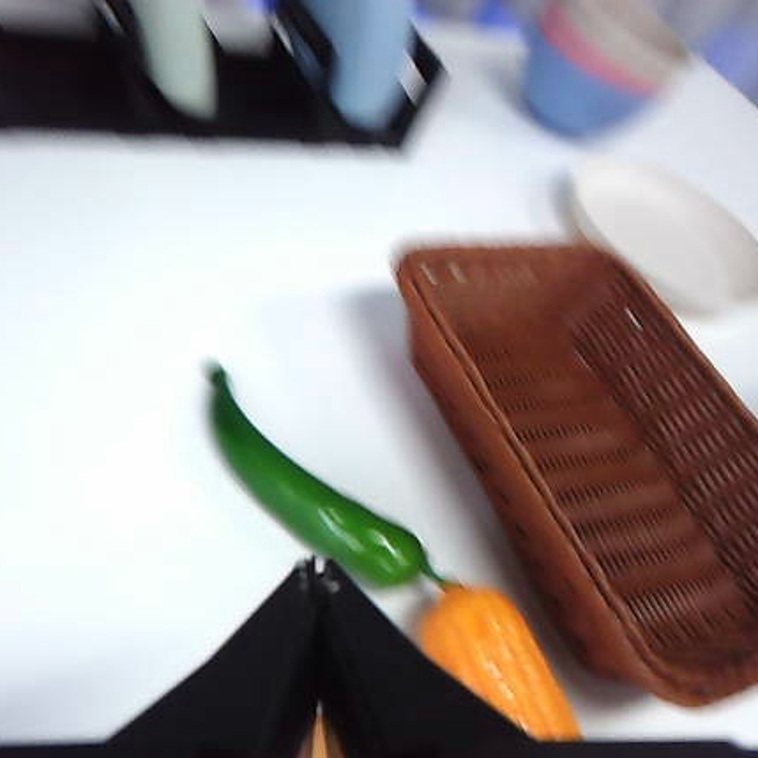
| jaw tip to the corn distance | 22.4 centimeters |
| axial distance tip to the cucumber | 24.0 centimeters |
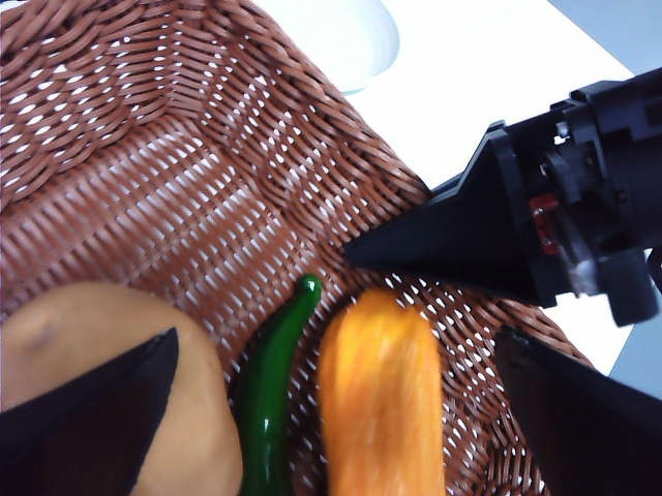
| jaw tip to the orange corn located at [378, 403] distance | 8.6 centimeters |
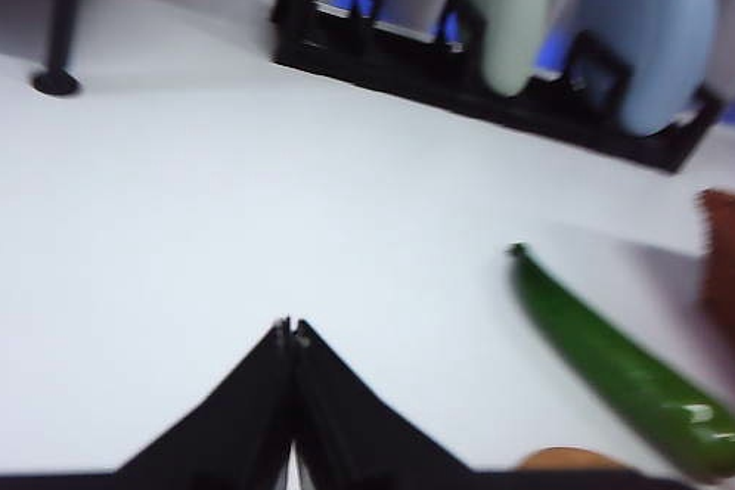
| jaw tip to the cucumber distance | 25.0 centimeters |
